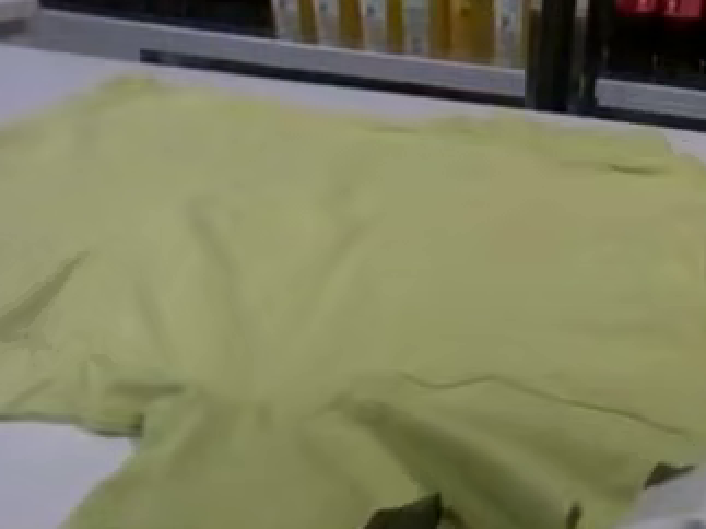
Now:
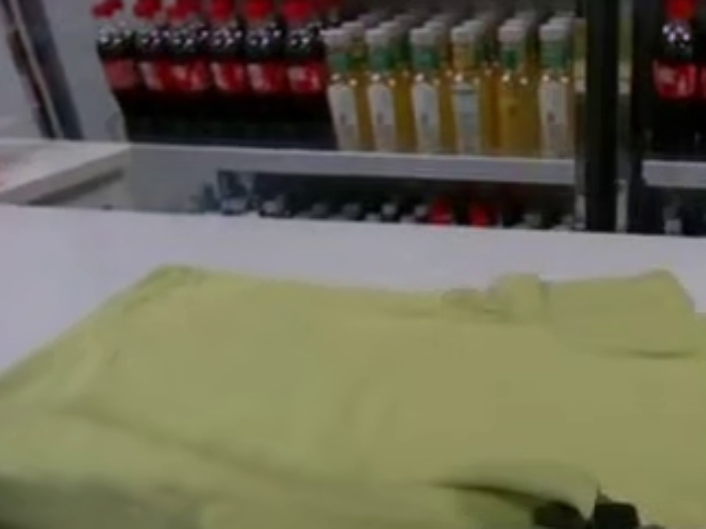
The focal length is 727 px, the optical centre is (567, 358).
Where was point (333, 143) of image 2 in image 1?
[270, 29]
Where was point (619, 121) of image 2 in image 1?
[575, 36]
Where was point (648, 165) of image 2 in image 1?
[601, 83]
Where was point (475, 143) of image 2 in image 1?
[423, 43]
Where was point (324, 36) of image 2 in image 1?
out of view
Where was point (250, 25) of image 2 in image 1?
out of view
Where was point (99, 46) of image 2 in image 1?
out of view
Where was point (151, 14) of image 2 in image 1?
out of view
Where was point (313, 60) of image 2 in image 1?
out of view
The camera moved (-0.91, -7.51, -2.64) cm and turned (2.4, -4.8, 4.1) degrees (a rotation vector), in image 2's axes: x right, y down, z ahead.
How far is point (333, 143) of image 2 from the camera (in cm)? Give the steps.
Same point in image 1: (270, 29)
Lens distortion: small
Without the rotation = (270, 29) rotated by (-2.4, 4.8, -4.1) degrees = (323, 93)
Shift in y = 93 - 143 = -50 px
Pixels from centre = 93 - 358 = -265 px
Depth = (focal length * move down - pixels from centre * move ahead) / shift = (727 * (-7.51) - (-265) * (-2.64)) / (-50) = (-5459.77 - 699.6) / (-50) = -6159.37 / (-50) = 123.2 cm
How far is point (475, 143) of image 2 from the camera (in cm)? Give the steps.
Same point in image 1: (423, 43)
Lens distortion: small
Without the rotation = (423, 43) rotated by (-2.4, 4.8, -4.1) degrees = (467, 91)
Shift in y = 91 - 143 = -52 px
Pixels from centre = 91 - 358 = -267 px
Depth = (focal length * move down - pixels from centre * move ahead) / shift = (727 * (-7.51) - (-267) * (-2.64)) / (-52) = (-5459.77 - 704.88) / (-52) = -6164.65 / (-52) = 118.6 cm
